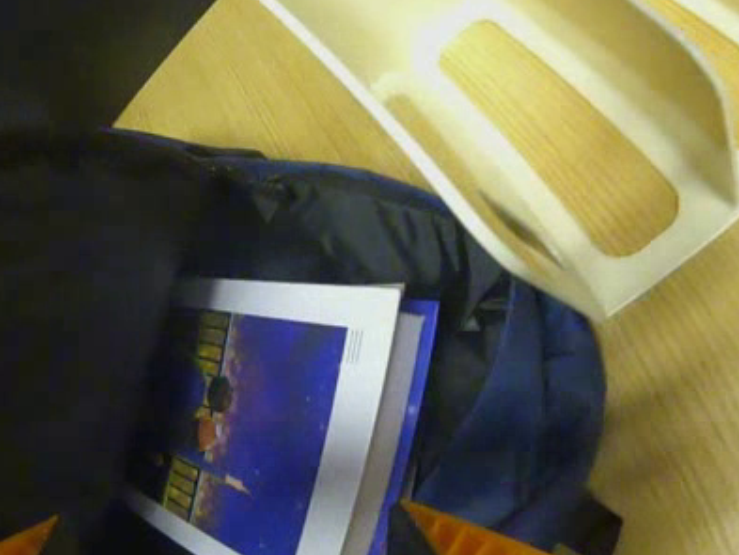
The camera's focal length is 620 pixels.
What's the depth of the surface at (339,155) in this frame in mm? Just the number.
396

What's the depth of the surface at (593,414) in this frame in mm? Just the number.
254

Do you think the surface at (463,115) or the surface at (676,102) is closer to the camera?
surface at (676,102)

